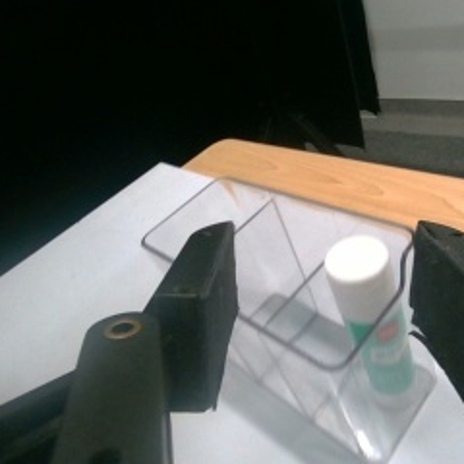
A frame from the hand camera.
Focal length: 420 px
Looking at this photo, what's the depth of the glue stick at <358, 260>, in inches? 6.3 in
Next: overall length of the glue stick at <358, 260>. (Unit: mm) 69 mm
